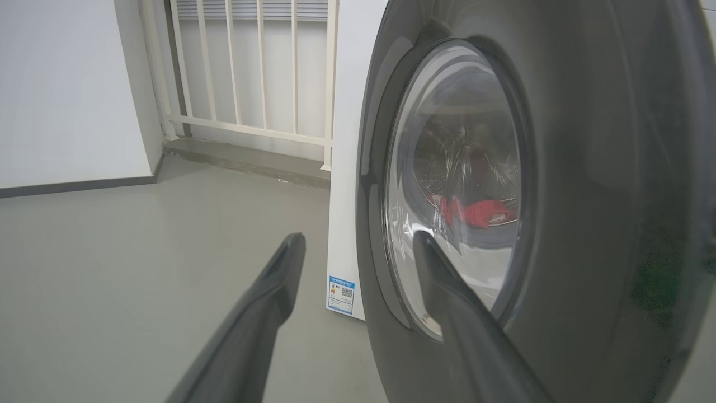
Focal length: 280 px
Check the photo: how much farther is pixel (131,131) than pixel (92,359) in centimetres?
About 66.5 cm.
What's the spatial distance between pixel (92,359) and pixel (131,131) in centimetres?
About 105.0 cm.
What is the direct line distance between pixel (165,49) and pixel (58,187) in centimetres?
About 83.5 cm.
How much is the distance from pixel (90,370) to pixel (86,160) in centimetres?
About 110.3 cm.
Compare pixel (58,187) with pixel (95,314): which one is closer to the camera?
Pixel (95,314).
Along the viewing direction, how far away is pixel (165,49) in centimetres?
About 133.2 cm.
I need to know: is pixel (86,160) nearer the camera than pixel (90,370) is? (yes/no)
No.
